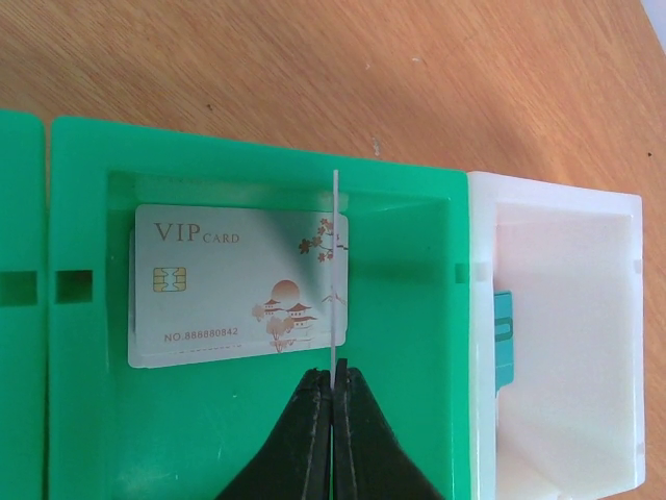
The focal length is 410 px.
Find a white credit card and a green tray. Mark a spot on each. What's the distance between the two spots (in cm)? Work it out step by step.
White credit card: pixel (232, 281), depth ~ 16.0 cm
Green tray: pixel (162, 432), depth ~ 16.2 cm
Difference across the image ~ 6.7 cm
Depth difference = 16.2 - 16.0 = 0.2 cm
Straight-line distance = sqrt(difference across the image**2 + depth difference**2) = sqrt(6.7**2 + 0.2**2) = 6.7 cm
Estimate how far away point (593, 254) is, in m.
0.208
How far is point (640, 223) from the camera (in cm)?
19.8
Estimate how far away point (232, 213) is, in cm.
15.9
